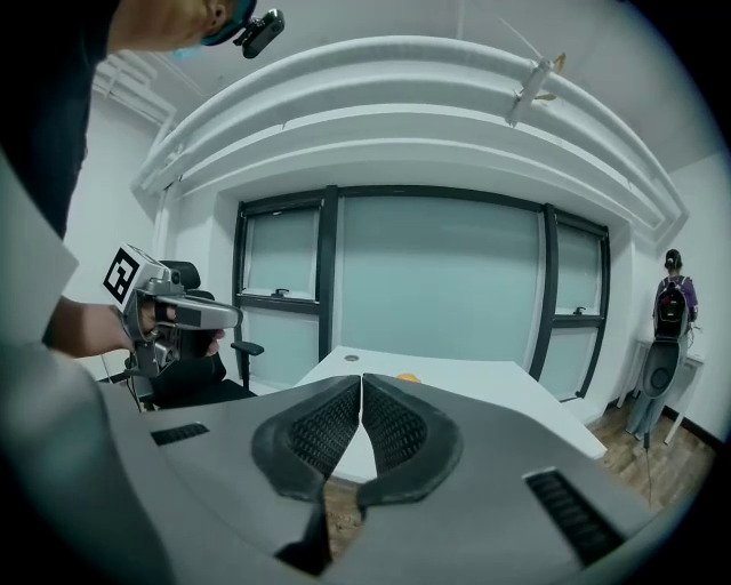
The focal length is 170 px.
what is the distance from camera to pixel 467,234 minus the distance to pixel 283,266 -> -0.26 meters.
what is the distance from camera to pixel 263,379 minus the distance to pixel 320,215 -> 0.26 meters.
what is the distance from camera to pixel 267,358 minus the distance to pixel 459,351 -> 0.29 meters.
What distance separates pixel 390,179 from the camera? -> 1.06 meters.
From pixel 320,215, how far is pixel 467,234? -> 1.10 meters.
